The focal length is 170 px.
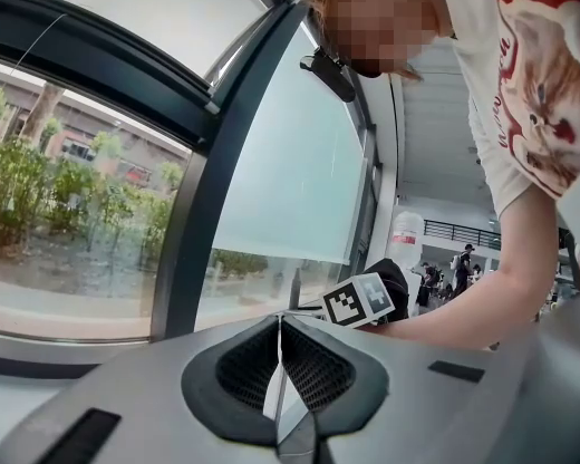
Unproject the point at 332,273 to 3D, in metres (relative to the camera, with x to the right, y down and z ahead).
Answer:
(0.437, 0.423, 1.654)

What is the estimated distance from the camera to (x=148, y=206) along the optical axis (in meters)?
0.323

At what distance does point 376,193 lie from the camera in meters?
2.594

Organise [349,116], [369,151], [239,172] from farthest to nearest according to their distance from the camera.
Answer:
[369,151] → [349,116] → [239,172]

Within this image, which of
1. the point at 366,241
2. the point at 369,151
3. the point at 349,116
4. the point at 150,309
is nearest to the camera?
the point at 150,309

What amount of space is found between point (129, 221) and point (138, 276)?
13.8 centimetres

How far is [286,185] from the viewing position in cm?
72.7

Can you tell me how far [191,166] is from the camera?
0.347 meters

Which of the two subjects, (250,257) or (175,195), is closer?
(175,195)

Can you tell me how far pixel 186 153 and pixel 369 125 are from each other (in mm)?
2426

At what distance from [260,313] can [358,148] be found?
180.7cm

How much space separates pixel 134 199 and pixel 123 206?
0.032 metres

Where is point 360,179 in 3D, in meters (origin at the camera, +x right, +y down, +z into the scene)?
(0.827, -0.615, 1.838)

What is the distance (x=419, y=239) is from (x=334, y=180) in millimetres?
864

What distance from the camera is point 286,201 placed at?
0.747 m

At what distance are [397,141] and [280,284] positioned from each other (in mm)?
2744

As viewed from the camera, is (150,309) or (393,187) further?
(393,187)

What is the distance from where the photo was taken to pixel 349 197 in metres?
1.587

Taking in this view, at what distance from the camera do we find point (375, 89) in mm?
1405

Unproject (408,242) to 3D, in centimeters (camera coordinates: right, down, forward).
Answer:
(95.1, 8.3, 119.9)

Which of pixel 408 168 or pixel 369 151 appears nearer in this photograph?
pixel 369 151

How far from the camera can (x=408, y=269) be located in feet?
3.978

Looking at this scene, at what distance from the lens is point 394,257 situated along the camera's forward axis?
1270mm
